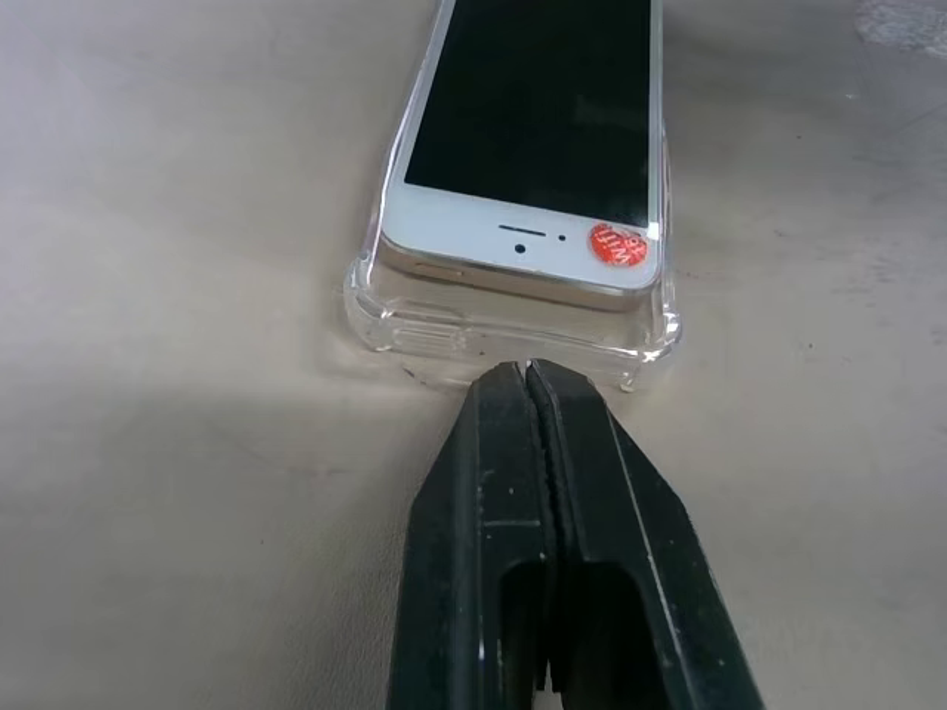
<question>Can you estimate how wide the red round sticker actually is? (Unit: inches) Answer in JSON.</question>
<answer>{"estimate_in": 0.4}</answer>
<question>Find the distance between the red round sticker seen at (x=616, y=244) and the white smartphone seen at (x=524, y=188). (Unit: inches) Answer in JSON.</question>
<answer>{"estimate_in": 0.8}</answer>
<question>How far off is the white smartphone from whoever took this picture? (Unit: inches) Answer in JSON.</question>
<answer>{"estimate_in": 4.4}</answer>
